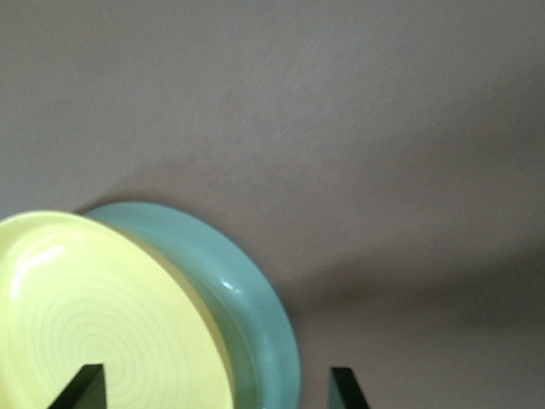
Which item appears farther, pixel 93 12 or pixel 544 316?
pixel 93 12

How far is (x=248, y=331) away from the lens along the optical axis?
0.722 feet

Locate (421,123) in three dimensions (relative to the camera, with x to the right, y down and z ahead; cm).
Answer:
(6.5, -3.6, 20.4)

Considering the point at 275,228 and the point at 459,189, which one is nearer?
the point at 459,189

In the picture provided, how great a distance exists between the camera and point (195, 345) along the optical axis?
0.706ft

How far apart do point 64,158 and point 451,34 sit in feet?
0.715

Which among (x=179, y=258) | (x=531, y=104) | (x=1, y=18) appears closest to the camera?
(x=531, y=104)

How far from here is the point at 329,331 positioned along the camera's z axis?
23.6 centimetres

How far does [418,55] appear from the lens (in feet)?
0.654

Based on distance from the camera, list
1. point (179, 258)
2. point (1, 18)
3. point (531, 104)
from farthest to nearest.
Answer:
point (1, 18) > point (179, 258) > point (531, 104)

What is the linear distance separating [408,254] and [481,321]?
0.045 meters

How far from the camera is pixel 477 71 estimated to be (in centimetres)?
19.3

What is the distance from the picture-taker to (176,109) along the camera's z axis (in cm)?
24.0

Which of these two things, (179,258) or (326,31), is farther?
(179,258)

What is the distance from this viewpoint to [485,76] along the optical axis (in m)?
0.193

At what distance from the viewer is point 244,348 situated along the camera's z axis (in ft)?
0.710

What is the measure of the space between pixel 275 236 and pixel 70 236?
4.17 inches

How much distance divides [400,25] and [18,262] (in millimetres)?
229

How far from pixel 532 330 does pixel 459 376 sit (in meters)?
0.040

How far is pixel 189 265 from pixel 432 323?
121 mm

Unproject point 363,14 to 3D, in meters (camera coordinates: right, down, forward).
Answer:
(0.040, -0.083, 0.203)

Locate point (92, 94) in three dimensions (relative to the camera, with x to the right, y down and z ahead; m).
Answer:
(-0.102, -0.062, 0.255)

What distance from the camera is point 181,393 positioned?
224mm
